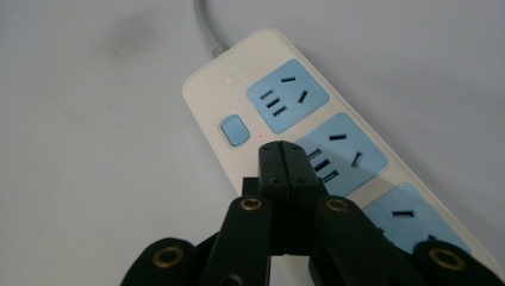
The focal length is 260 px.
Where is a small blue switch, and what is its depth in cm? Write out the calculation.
Pixel: (235, 129)
Edges: (225, 136), (243, 124)
Apparent size = sqrt((243 - 225)^2 + (136 - 124)^2) = 22 px
True size: about 1.1 cm
Distance from the camera = focal length * true size / apparent size = 260 * 1.1 / 22 = 13.0 cm
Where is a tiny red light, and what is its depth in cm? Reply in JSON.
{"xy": [260, 135], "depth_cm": 13.3}
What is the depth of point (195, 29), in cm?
21.2
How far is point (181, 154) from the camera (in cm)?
17.3
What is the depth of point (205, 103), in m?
0.149
